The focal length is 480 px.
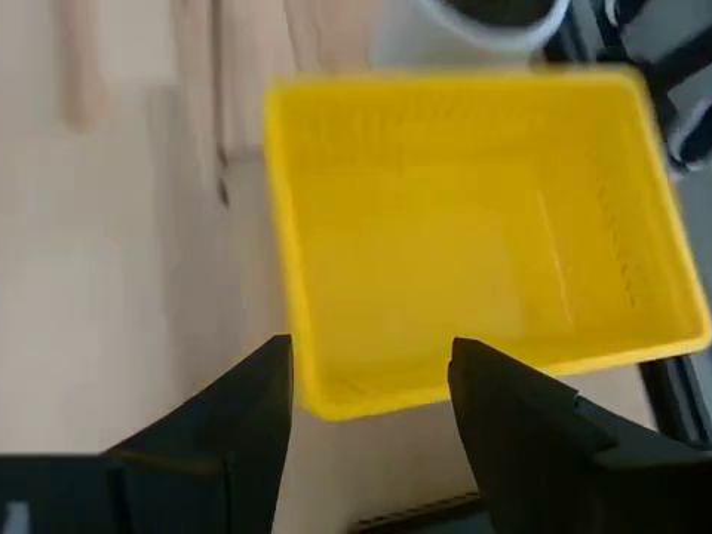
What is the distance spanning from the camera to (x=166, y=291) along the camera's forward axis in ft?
0.804

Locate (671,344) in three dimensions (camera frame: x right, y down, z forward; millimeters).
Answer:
(111, 28, 174)

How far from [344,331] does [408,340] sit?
3.1cm

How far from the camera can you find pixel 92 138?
252mm

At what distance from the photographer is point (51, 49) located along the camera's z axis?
256mm

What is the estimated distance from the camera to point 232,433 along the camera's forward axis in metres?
0.062

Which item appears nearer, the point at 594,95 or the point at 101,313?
the point at 594,95

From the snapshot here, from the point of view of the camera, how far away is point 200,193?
0.855 ft

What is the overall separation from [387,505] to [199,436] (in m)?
0.174

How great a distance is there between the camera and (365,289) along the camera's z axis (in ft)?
0.737

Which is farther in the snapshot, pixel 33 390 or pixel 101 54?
pixel 101 54

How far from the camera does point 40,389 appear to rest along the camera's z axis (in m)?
0.220

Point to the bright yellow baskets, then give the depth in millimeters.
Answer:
(476, 238), 243 millimeters

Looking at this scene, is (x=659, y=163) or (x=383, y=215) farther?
(x=383, y=215)

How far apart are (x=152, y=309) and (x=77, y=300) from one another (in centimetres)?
3.6

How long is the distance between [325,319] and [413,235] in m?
0.060

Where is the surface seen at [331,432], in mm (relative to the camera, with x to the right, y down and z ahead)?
(-11, 72, 210)

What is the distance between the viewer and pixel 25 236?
23.3 centimetres
